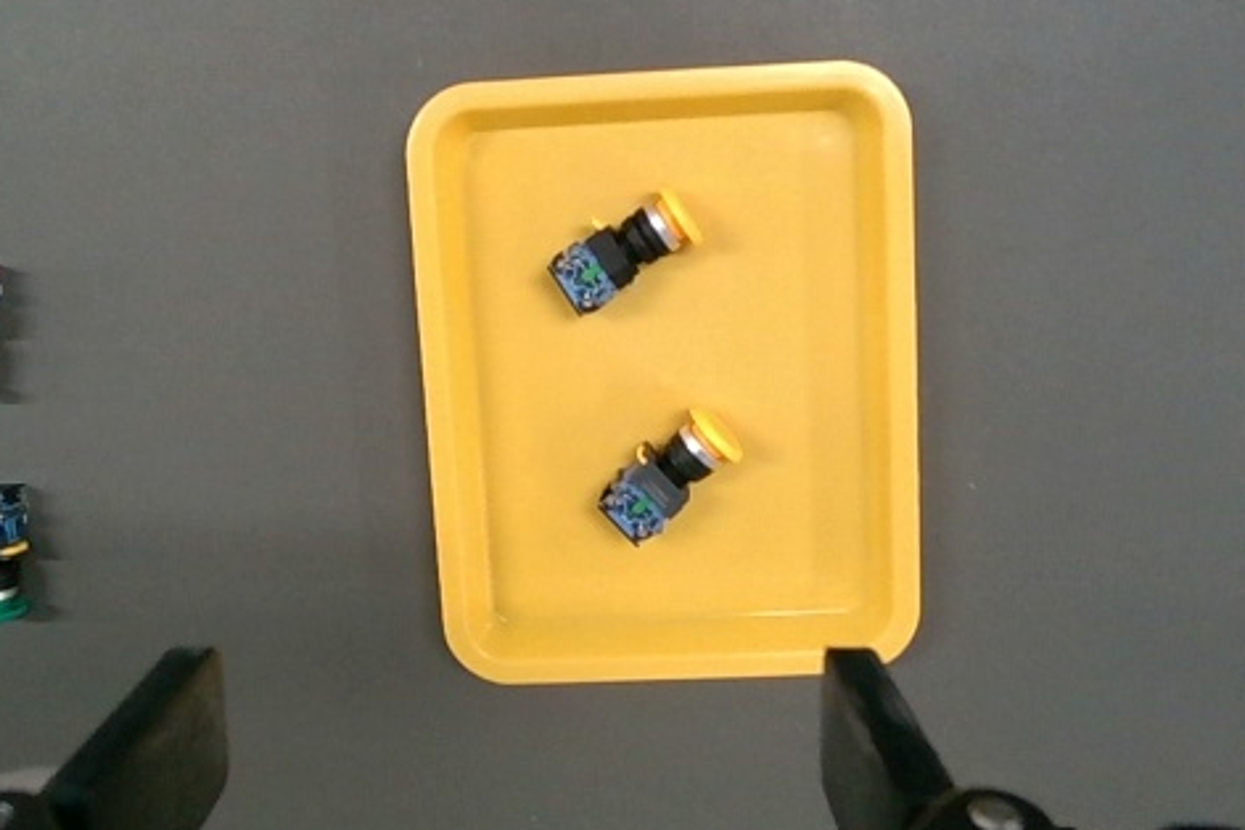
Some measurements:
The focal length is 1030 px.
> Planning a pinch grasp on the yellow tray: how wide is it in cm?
Just about 26.4cm.
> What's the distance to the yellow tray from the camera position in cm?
It's about 57.5cm away.
